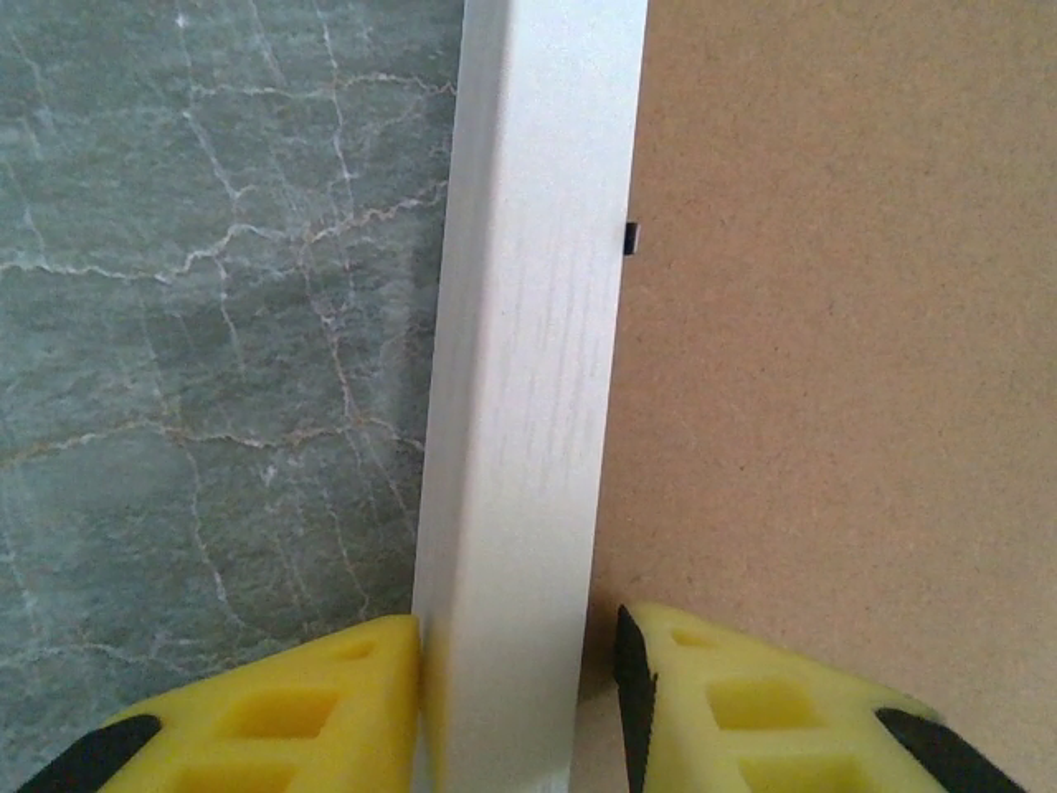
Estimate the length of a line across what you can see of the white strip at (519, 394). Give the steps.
Actual size: about 2.5 cm
Endpoints: (432, 386), (607, 402)
Size in pixels = sqrt((607 - 432)^2 + (402 - 386)^2) = 176 px
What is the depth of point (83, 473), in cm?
8.6
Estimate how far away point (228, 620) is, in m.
0.094
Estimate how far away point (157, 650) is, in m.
0.091
